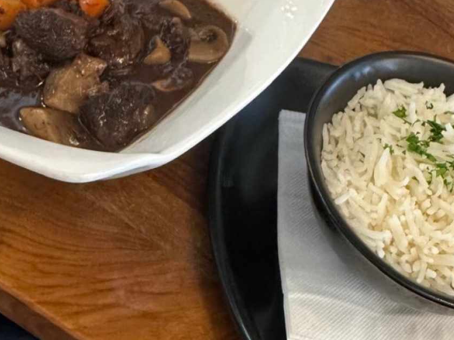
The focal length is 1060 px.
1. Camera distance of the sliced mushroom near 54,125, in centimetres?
around 46.6 centimetres
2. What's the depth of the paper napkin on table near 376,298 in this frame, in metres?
around 0.449 metres
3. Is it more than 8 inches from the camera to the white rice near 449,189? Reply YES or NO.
YES
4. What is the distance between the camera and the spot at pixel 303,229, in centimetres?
around 46.4 centimetres
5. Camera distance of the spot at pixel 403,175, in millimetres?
around 455 millimetres
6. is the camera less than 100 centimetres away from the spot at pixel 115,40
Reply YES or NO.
YES
